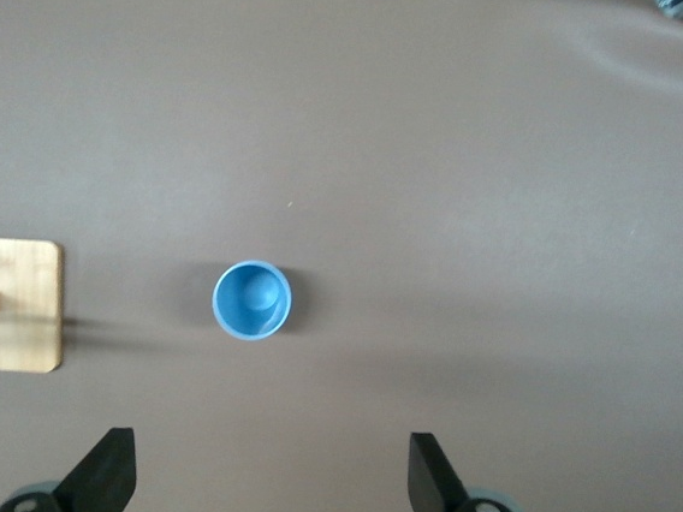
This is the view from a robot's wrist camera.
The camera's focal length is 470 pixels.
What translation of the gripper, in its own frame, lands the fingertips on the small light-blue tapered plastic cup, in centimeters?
5.1 left, then 1.2 up, then 40.6 forward
